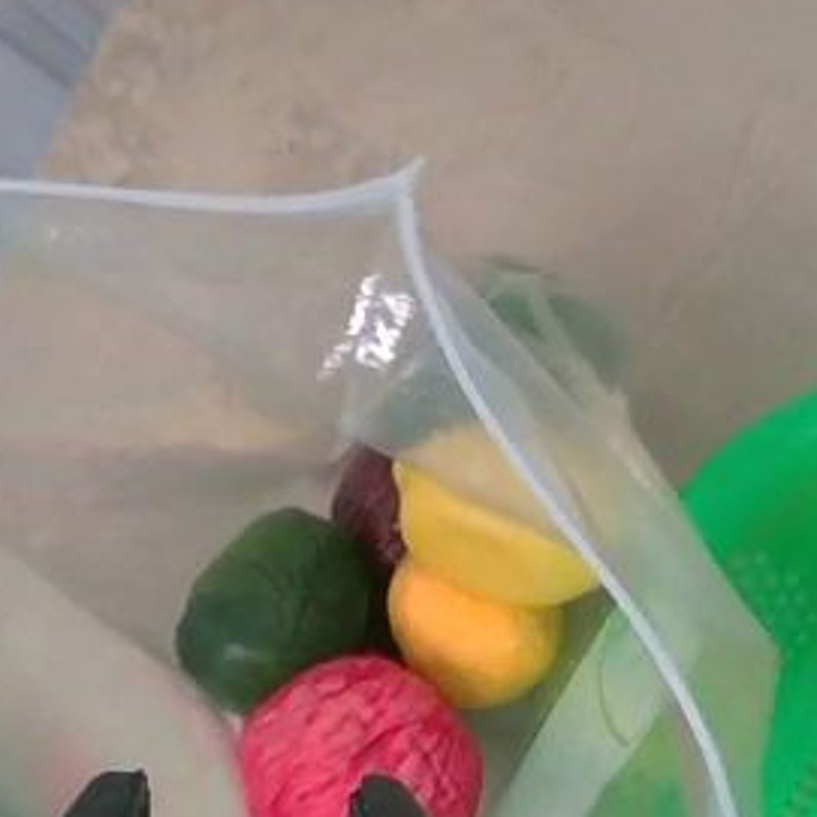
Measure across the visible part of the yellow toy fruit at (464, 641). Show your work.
True size: about 4.9 cm
Edges: (389, 617), (544, 668)
Size in the image = sqrt((544 - 389)^2 + (668 - 617)^2) = 163 px
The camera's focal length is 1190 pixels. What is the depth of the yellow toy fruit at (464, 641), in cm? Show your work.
Depth = focal length * true size / size in the image = 1190 * 4.9 / 163 = 35.8 cm
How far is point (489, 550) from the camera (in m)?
0.332
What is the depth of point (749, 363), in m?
0.429
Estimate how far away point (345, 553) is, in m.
0.385
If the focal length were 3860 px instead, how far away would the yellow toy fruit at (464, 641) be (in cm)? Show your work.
Depth = focal length * true size / size in the image = 3860 * 4.9 / 163 = 116.0 cm
